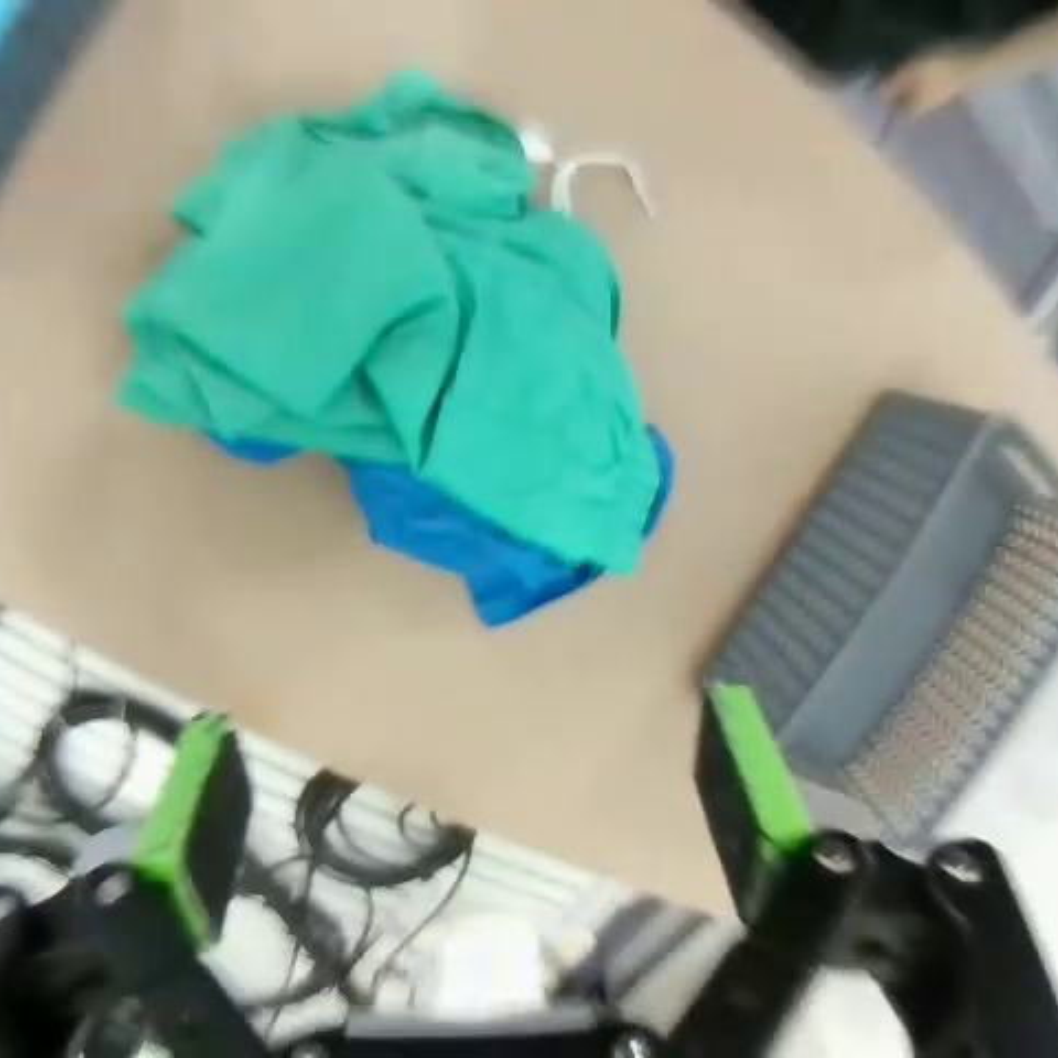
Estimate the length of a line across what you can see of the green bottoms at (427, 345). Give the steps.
Physical size ~ 19.4 cm
Opposite edges: (350, 475), (532, 173)
Size in pixels = sqrt((532 - 350)**2 + (475 - 173)**2) = 353 px
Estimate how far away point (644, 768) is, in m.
0.623
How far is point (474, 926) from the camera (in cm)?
82.3
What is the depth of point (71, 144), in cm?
39.4
